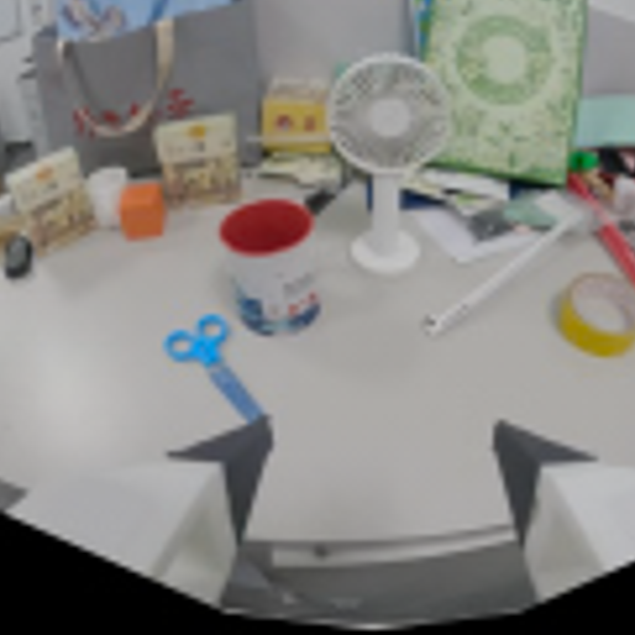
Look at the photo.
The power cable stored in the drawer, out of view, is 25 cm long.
Question: The spot at [265, 228] vs the point at [527, 196]: is the first one nearer the camera? Reply YES or NO.
Answer: YES.

Question: Nearer to camera: the small white desk fan at [390, 154], or the grey tote bag at [139, 76]?
Answer: small white desk fan

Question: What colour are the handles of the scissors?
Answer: The scissors' handles are blue.

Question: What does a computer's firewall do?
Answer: Filters network traffic

Question: Taking the white table at [390, 401] as the closer one, how much farther is the orange cube at [144, 212]? Give it in cm. No need to be exact. Just the number.
Answer: 15

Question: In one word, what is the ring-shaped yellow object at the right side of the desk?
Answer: Tape

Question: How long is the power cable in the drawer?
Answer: The power cable in the drawer is 25 cm long.

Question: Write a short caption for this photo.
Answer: A robot gripper faces a cluttered pale desk with various everyday items on it.

